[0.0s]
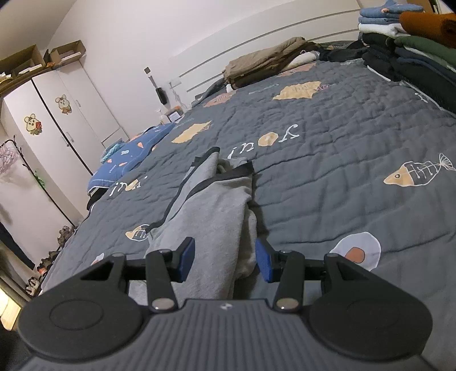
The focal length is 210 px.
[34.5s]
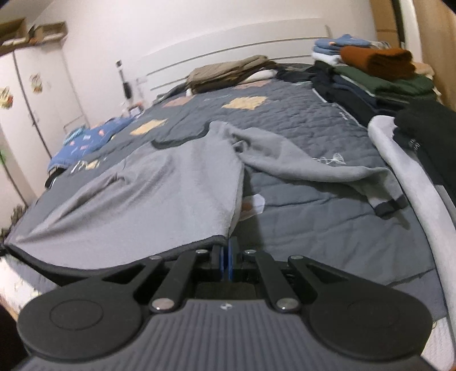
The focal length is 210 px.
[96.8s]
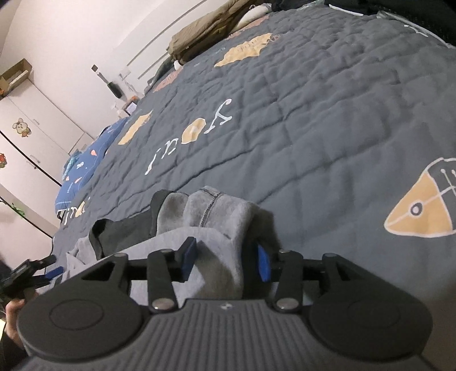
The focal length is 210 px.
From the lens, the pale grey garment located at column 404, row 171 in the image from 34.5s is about 27 centimetres away.
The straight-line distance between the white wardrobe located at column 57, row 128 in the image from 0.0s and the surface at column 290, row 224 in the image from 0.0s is 240 centimetres.
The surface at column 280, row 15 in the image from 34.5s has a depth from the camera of 133 centimetres.
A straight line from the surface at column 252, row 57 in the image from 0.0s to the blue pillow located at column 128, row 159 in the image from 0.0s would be 107 centimetres long.
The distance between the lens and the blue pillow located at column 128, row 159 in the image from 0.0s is 113 centimetres.
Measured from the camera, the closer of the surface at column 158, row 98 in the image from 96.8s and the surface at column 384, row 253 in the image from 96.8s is the surface at column 384, row 253 in the image from 96.8s.
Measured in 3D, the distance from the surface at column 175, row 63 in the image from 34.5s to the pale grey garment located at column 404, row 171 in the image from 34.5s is 201 centimetres.
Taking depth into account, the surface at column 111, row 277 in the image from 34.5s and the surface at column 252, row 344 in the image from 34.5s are 6 centimetres apart.
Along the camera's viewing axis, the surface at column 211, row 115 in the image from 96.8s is 36 centimetres out.
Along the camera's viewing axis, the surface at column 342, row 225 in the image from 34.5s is 27 centimetres out.
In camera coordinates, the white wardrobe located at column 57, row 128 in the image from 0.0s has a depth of 163 centimetres.
